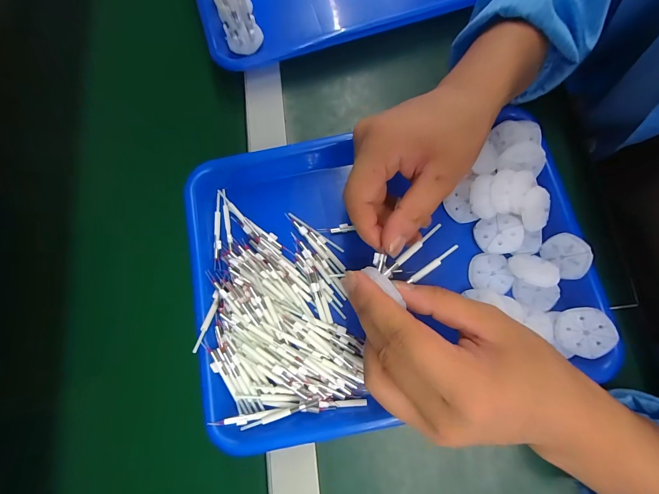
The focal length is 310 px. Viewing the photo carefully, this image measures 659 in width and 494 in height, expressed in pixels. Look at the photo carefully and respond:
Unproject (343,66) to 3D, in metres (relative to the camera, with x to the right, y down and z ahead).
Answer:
(0.016, -0.201, 0.340)

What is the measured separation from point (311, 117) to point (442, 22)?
0.180 metres

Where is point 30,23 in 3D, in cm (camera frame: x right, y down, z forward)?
(-138.2, -103.4, 141.4)

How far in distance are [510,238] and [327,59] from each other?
0.265 m

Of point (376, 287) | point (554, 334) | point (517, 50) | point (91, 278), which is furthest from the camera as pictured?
point (91, 278)

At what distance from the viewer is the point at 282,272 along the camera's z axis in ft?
0.903

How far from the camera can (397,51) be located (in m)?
0.340

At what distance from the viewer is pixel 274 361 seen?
9.82 inches

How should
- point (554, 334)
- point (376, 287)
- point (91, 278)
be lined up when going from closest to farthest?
point (376, 287), point (554, 334), point (91, 278)

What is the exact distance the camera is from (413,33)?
34.0 cm

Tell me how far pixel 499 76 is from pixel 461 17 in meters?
0.167

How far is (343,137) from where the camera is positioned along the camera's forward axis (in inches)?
11.21

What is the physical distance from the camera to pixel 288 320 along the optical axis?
0.263 m

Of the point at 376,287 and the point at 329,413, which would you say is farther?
the point at 329,413

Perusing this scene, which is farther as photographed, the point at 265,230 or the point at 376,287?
the point at 265,230

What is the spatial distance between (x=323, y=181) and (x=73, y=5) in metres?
1.958

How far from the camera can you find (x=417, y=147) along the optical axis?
194mm

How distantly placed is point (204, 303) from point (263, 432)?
112 mm

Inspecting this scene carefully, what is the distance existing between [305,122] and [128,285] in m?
0.704

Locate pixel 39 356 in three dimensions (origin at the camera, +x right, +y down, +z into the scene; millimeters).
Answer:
(-578, 219, 609)

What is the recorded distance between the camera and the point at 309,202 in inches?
11.55

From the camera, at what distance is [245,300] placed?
0.865ft
